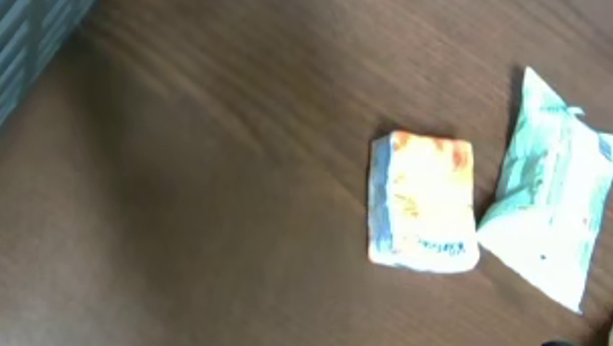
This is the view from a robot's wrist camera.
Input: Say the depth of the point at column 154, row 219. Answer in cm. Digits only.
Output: 34.7
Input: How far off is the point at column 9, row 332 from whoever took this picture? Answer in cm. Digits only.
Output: 30.7
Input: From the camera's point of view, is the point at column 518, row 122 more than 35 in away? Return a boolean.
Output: False
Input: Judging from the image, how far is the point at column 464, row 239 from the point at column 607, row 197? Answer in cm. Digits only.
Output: 13.7
